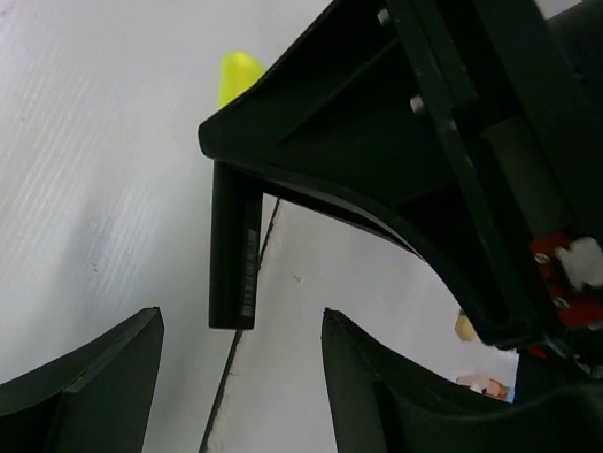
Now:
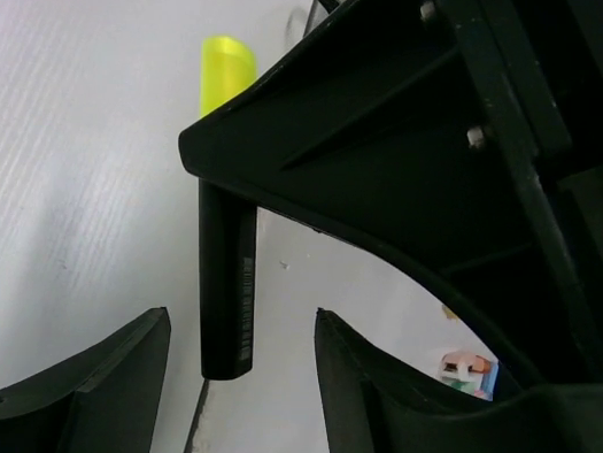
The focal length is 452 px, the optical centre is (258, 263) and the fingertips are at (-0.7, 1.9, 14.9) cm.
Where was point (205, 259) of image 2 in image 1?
[216, 235]
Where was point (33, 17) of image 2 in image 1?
[80, 50]
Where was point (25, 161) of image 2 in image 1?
[67, 174]
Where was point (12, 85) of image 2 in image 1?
[58, 108]
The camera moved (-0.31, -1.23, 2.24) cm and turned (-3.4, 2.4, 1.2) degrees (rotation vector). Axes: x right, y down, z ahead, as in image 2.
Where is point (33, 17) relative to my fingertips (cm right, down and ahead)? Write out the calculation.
Same point in image 1: (80, 50)
Lens distortion: small
With the camera's turn undone = (80, 50) rotated by (3.4, -2.4, -1.2) degrees = (47, 16)
Parallax in x = 47 − 33 = 14 px
Pixels from centre = 47 − 258 = -211 px
Depth = (focal length × move right − pixels from centre × move ahead) / parallax = (452 × (-0.31) − (-211) × 2.24) / 14 = (-140.12 − (-472.64)) / 14 = 332.52 / 14 = 23.8 cm
Right of the camera ≈ -12.0 cm
Down from the camera ≈ -13.1 cm
From the fingertips = (right, down, depth) − fingertips = (-12.0, -13.1, 23.8) − (-0.7, 1.9, 14.9) = (-11.3, -15.0, 8.9) cm
Between the fingers? no
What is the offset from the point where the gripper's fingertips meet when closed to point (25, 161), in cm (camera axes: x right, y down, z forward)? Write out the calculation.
Same point in image 1: (67, 174)
Lens distortion: small, but the parallax is too slight for a reliable depth
Depth by eye ≈ 24.4 cm
Right of the camera ≈ -12.7 cm
Down from the camera ≈ -5.6 cm
From the fingertips = (right, down, depth) − fingertips = (-12.7, -5.6, 24.4) − (-0.7, 1.9, 14.9) = (-12.0, -7.5, 9.5) cm
Between the fingers? no
